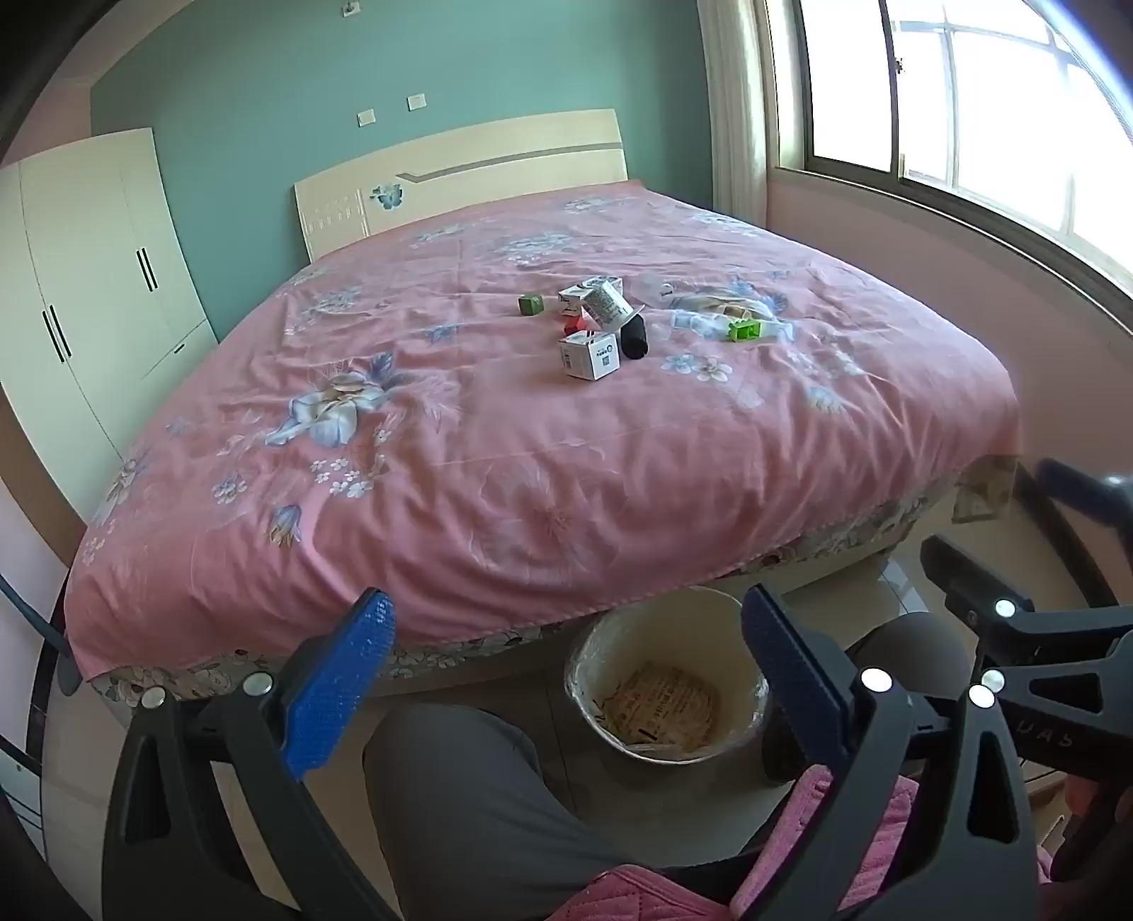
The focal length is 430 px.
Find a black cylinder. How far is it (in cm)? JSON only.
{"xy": [634, 336], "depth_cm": 51.0}
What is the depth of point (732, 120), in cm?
153.7
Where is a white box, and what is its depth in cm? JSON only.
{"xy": [589, 356], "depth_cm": 47.2}
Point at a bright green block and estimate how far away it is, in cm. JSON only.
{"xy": [743, 331], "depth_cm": 53.3}
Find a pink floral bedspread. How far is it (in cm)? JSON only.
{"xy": [495, 460], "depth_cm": 41.4}
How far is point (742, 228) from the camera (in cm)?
107.2
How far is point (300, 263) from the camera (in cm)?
193.7
